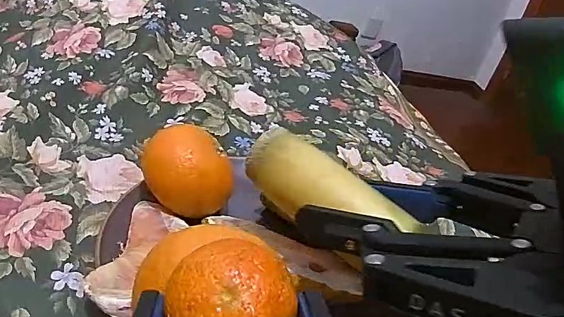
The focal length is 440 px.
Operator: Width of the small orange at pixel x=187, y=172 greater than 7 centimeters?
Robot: No.
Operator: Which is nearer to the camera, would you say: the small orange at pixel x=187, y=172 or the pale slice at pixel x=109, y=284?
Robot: The pale slice.
